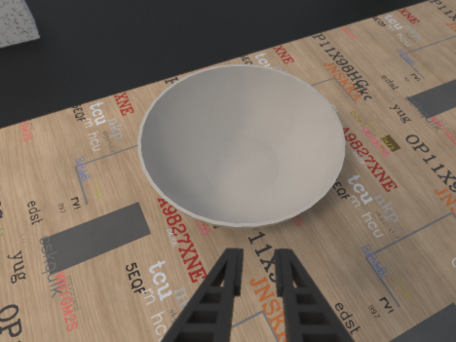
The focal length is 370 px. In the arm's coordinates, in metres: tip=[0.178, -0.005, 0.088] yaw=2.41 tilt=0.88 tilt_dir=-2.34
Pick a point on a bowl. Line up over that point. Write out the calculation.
Bowl: pixel (241, 146)
Spot straight below the gripper: (247, 341)
Error right in the image ≈ -0.012 m
Error up in the image ≈ 0.193 m
Image right, in the arm's axes = (cos(yaw), sin(yaw)) = (cos(2.41), sin(2.41)) = (-0.744, 0.668)
Image up, in the arm's axes = (-sin(yaw), cos(yaw)) = (-0.668, -0.744)
Move = error right × image right + error up × image up = -0.012 × (-0.744, 0.668) + 0.193 × (-0.668, -0.744) = (-0.120, -0.152) m
Target = tip + move = (0.178, -0.005) + (-0.120, -0.152) = (0.058, -0.157) m
Distance to move = √((-0.120)² + (-0.152)²) = 0.194 m
Lined up before moving (within 0.02 m)? 0.194 ≥ 0.02, so no
